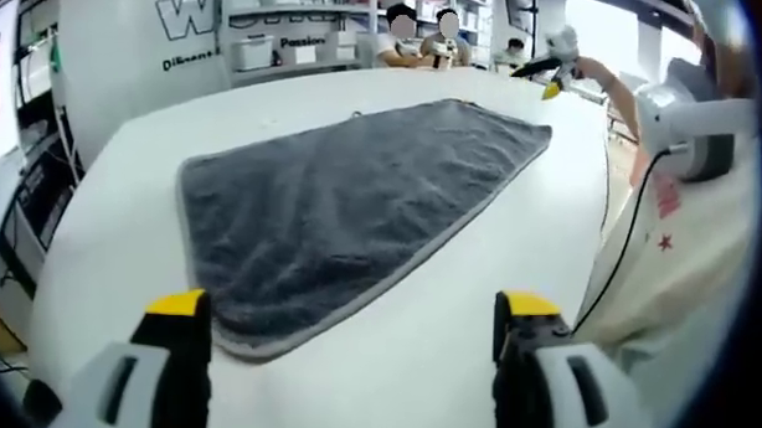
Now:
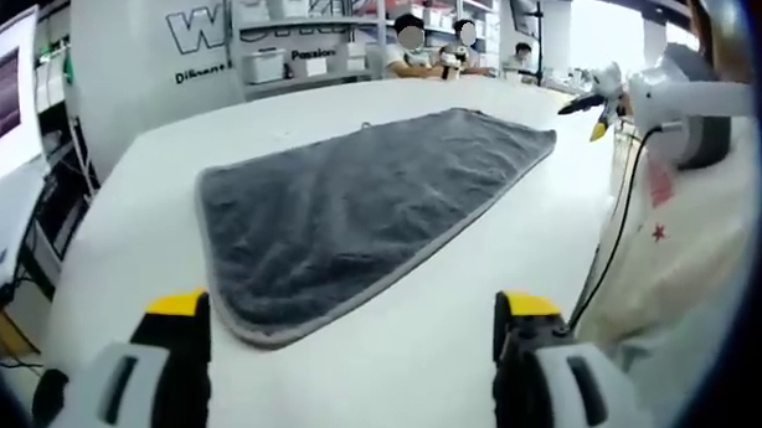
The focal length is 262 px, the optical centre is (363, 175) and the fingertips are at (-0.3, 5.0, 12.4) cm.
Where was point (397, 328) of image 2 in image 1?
[396, 337]
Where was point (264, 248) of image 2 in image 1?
[250, 247]
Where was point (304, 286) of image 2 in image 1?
[293, 292]
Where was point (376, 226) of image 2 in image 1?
[370, 223]
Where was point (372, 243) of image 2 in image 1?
[367, 243]
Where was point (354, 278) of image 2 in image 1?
[347, 283]
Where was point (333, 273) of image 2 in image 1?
[324, 277]
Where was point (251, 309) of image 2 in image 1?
[234, 318]
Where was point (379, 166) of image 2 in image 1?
[371, 158]
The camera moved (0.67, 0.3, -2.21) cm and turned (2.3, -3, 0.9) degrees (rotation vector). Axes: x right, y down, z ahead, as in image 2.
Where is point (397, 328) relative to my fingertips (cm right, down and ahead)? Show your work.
In image 1: (396, 337)
Lens distortion: too large to triangulate
Depth ≈ 16.7 cm
Right of the camera ≈ 2.5 cm
Down from the camera ≈ 11.1 cm
From the fingertips = (right, down, depth) − fingertips = (2.5, 11.1, 16.7) − (-0.3, 5.0, 12.4) = (2.8, 6.1, 4.3) cm
Between the fingers? no
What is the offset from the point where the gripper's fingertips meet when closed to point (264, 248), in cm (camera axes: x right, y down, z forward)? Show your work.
In image 1: (250, 247)
Lens distortion: too large to triangulate
Depth ≈ 23.5 cm
Right of the camera ≈ -9.5 cm
Down from the camera ≈ 7.1 cm
From the fingertips = (right, down, depth) − fingertips = (-9.5, 7.1, 23.5) − (-0.3, 5.0, 12.4) = (-9.2, 2.1, 11.1) cm
Between the fingers? no
